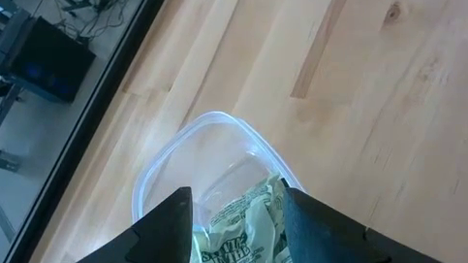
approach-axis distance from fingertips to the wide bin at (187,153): 14.4cm.
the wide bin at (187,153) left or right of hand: Left.
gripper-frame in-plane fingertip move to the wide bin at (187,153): 2.9cm left, 3.8cm down.
